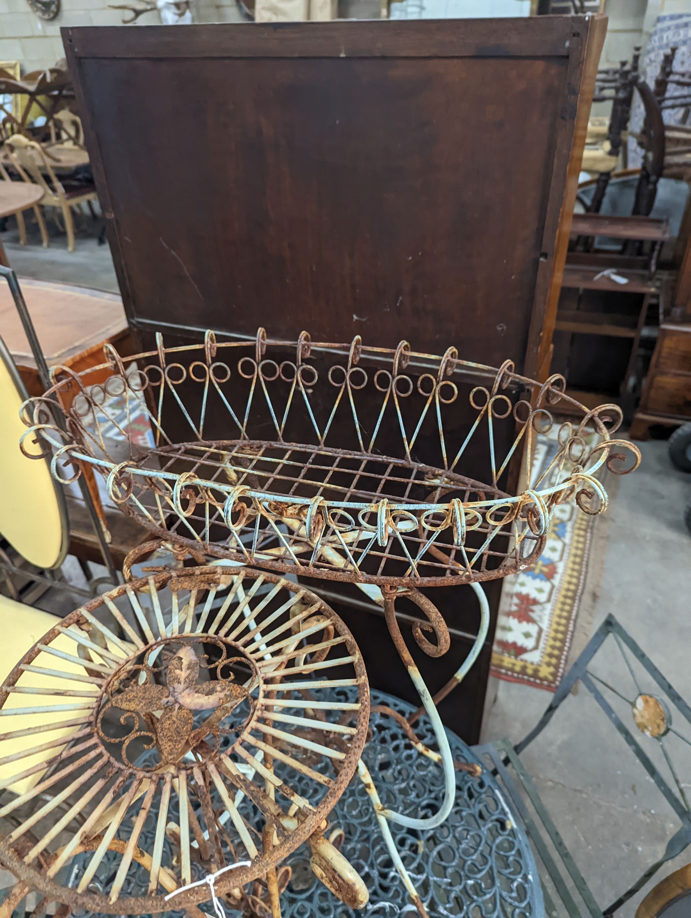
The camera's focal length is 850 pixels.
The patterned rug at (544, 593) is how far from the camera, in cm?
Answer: 213.4 cm
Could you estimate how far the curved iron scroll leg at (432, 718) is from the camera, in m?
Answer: 1.140 m
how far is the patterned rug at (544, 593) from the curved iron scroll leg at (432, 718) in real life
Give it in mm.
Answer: 1066 mm
